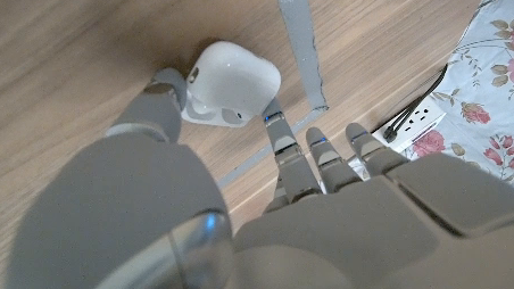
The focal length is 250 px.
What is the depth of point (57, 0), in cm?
9.2
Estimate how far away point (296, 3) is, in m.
0.150
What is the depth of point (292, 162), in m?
0.132
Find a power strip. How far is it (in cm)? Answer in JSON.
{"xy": [428, 115], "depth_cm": 43.0}
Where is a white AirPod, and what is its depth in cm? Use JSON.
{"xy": [232, 81], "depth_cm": 12.8}
